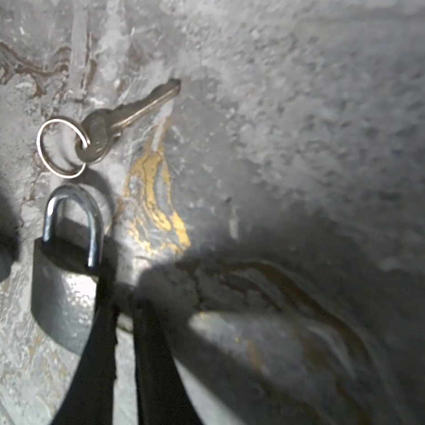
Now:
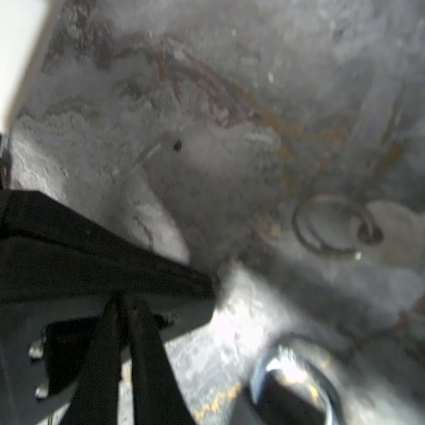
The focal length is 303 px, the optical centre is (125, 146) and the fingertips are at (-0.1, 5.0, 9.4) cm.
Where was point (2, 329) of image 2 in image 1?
out of view
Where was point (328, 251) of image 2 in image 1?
[74, 168]
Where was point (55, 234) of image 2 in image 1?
out of view
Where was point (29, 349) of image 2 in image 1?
out of view
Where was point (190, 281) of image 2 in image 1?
out of view
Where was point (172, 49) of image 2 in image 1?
out of view
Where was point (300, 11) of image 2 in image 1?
out of view
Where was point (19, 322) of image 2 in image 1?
out of view
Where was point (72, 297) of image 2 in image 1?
out of view
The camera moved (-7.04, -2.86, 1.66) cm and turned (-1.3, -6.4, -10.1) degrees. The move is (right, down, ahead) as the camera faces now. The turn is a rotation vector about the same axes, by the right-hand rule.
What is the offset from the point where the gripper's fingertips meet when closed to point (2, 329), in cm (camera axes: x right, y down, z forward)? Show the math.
Match in image 1: out of view, so can't triangulate
Estimated depth ≈ 8.1 cm
Right of the camera ≈ -3.3 cm
Down from the camera ≈ 4.6 cm
Offset = (right, down, depth) - fingertips = (-3.3, 4.6, 8.1) - (-0.1, 5.0, 9.4) = (-3.2, -0.4, -1.3) cm
Between the fingers? maybe
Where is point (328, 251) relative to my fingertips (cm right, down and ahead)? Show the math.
Match in image 1: (74, 168)
Lens distortion: small
Corrected for the turn = (74, 168) rotated by (1.3, 6.4, 10.1) degrees = (106, 155)
Shift in x = 106 - 328 = -222 px
Pixels from centre = 106 - 125 = -19 px
Depth = (focal length * move right - pixels from centre * move ahead) / shift = (303 * (-7.04) - (-19) * 1.66) / (-222) = (-2133.12 - (-31.54)) / (-222) = -2101.58 / (-222) = 9.5 cm
Right of the camera ≈ 6.4 cm
Down from the camera ≈ 3.1 cm
Offset = (right, down, depth) - fingertips = (6.4, 3.1, 9.5) - (-0.1, 5.0, 9.4) = (6.5, -1.9, 0.1) cm
Between the fingers? no
